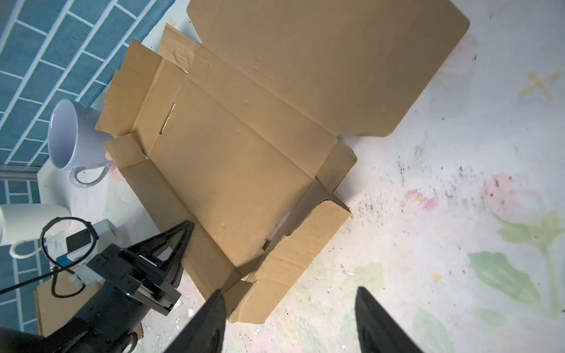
Input: How far left or right should I steer the arm to line up with the cardboard at 228,152 in centimeters? Roughly is fine.
Output: 8 cm left.
Input: To get my fingers lined up with the white mug at 83,147, which way and how far do I move sideways in centimeters? Roughly is fine.
Output: 35 cm left.
Input: How far ahead of the fingertips, along the approach axis, is the white mug at 83,147 in centimeters? Roughly is fine.
Output: 27 cm.
Input: If we only count the gripper's forward direction, how far is the cardboard at 228,152 from the fingertips in centimeters? Roughly is fine.
Output: 21 cm.
